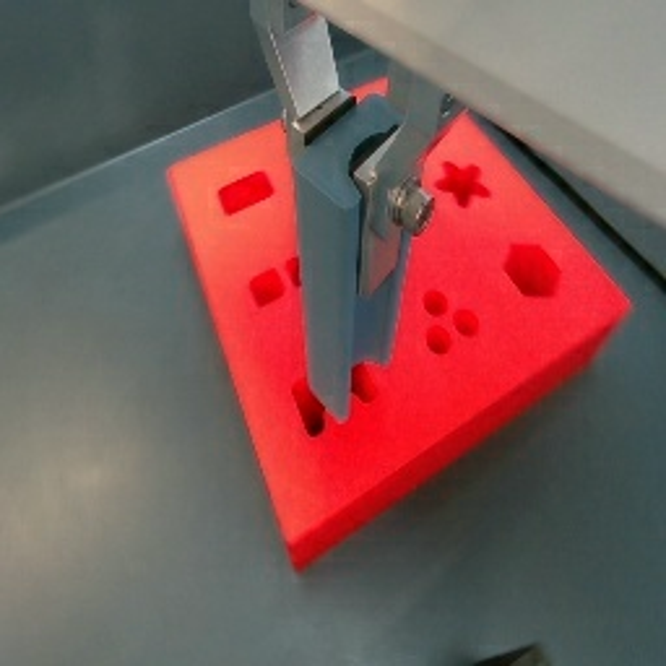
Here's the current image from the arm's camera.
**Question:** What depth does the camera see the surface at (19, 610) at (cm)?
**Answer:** 21.8

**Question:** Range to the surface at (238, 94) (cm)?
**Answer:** 41.6

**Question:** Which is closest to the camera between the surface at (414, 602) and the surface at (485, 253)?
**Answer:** surface at (414, 602)

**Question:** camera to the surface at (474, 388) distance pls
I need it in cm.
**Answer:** 21.8

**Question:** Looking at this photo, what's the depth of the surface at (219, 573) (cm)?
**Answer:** 22.5

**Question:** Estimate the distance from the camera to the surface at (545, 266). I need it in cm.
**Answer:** 26.3

